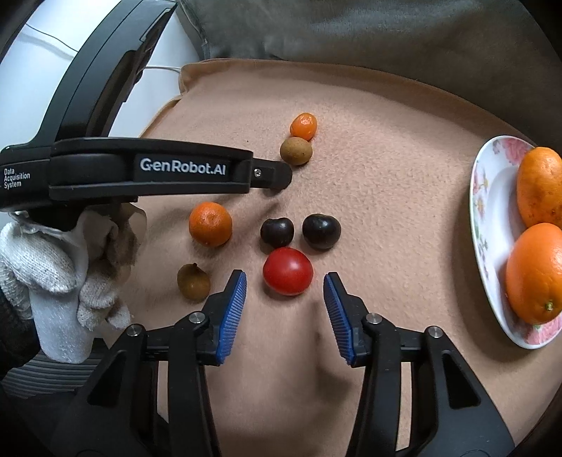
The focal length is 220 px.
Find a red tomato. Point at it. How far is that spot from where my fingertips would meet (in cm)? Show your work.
Where the fingertips would meet: pixel (284, 282), depth ≈ 12.9 cm
Red tomato: pixel (287, 270), depth ≈ 13.2 cm
Forward = object depth − fingertip depth = 13.2 − 12.9 = 0.3 cm
Right of the fingertips ≈ 0.2 cm
Down from the fingertips ≈ -0.7 cm
Straight-line distance = √(forward² + right² + down²) = √(0.3² + 0.2² + (-0.7)²) = 0.8 cm
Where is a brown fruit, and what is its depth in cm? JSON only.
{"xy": [194, 283], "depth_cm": 15.1}
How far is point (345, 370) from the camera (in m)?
0.118
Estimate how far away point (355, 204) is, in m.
0.158
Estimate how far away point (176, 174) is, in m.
0.068
